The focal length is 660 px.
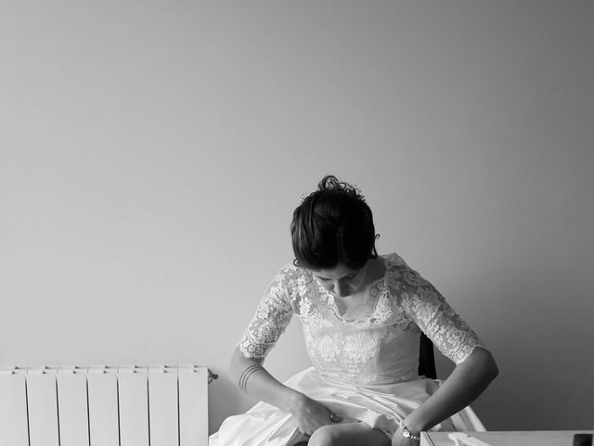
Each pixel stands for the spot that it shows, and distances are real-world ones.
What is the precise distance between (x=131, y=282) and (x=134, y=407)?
0.43 metres

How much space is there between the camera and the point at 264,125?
231 cm

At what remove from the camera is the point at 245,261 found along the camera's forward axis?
7.73 feet

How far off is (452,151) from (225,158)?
0.81 m

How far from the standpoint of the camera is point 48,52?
2229 mm

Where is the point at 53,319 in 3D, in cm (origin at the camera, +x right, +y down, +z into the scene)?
(-86, 34, 232)

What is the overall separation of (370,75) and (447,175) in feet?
1.48

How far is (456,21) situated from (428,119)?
1.16 feet

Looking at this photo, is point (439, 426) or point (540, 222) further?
point (540, 222)

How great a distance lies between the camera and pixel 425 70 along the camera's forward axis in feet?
7.67

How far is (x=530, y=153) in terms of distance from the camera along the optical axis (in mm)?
2400

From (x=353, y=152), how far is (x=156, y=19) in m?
0.82

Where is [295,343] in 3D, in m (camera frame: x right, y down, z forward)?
(-0.01, 0.44, 2.40)

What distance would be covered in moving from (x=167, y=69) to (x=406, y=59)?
839 mm

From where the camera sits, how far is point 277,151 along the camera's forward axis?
2322 millimetres

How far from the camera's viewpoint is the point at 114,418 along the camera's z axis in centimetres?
224

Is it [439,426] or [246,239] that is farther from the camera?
[246,239]

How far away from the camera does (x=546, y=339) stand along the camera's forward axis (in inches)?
98.2

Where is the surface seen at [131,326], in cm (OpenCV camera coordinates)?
(-59, 37, 234)

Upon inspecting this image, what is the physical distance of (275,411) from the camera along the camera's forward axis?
6.29 feet
